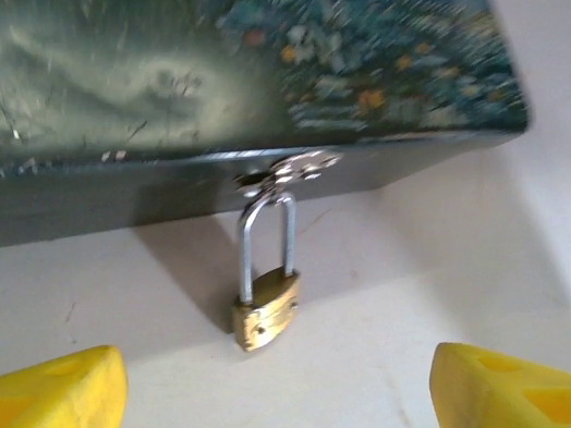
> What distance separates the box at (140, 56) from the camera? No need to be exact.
0.09 m
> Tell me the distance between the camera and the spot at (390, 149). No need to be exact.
0.14 m
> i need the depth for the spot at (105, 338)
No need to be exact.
0.15 m
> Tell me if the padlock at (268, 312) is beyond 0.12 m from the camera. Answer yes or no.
yes
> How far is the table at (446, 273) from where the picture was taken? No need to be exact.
0.26 m
